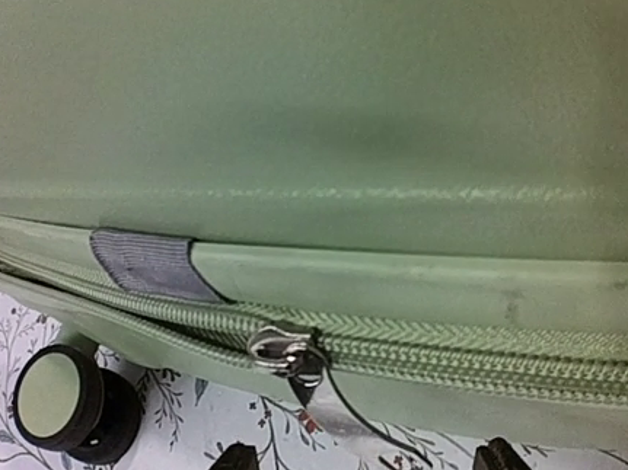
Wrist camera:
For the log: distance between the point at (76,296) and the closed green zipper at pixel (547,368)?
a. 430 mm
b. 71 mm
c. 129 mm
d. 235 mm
c
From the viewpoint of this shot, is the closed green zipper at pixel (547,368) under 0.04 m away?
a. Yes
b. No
b
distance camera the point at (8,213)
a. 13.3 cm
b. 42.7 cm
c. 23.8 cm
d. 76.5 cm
a
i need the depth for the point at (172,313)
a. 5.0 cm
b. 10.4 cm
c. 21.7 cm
b
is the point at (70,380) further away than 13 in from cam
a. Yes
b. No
b
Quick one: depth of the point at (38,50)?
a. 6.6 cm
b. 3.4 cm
a
